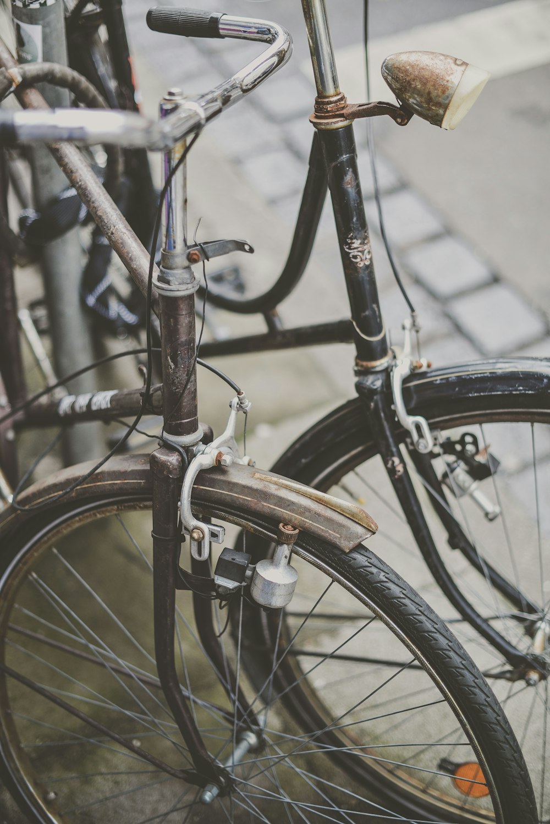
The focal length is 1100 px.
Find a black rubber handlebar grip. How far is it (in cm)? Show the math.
Location: (185, 21)
Opposite edges: (147, 17), (217, 25)
Apparent size = √((217 − 147)² + (25 − 17)²) = 70 px
Physical size ≈ 7.8 cm
Depth = focal length × physical size ÷ apparent size = 1100 × 7.8 ÷ 70 = 122.6 cm
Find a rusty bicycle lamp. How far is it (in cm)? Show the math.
Location: (413, 92)
Opposite edges: (311, 115), (487, 76)
Apparent size = √((487 − 311)² + (115 − 76)²) = 180 px
Physical size ≈ 17.7 cm
Depth = focal length × physical size ÷ apparent size = 1100 × 17.7 ÷ 180 = 108.2 cm
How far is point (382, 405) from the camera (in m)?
1.241
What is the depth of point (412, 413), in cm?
125.8
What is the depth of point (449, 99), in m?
1.067
